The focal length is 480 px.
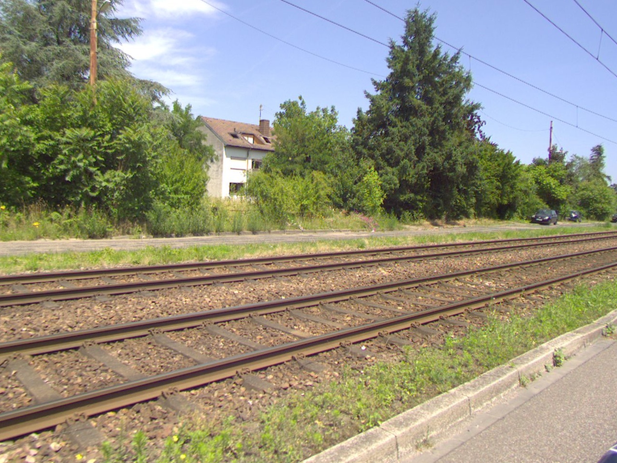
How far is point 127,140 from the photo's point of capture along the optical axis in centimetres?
1552

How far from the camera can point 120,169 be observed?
52.1 feet

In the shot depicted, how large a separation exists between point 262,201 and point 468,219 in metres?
22.4

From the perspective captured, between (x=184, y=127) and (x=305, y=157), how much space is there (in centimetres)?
1151

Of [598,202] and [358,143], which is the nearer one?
[358,143]

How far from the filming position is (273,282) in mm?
8531

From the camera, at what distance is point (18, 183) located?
584 inches

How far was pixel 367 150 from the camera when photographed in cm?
3488

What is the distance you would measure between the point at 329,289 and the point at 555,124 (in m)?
61.0

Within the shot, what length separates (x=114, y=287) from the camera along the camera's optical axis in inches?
268

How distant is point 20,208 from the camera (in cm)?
1519

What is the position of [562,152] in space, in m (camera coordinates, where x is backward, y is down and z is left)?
(-60.01, -8.94, -29.31)

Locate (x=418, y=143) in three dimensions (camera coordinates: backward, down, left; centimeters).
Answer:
(-3316, -567, -726)

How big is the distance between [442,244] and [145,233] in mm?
10685

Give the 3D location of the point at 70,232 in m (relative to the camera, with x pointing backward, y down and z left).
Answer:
(-15.02, 0.06, 7.94)

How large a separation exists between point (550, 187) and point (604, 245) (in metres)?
38.6

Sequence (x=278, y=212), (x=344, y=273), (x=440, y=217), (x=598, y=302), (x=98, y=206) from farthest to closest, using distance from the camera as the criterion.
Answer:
(x=440, y=217)
(x=278, y=212)
(x=98, y=206)
(x=344, y=273)
(x=598, y=302)

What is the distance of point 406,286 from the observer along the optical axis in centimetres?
894

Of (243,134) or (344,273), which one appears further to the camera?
(243,134)

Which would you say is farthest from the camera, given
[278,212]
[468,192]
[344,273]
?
[468,192]

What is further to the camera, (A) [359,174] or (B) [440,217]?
(B) [440,217]

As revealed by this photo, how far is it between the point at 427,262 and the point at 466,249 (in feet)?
11.3

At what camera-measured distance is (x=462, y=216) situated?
3951cm
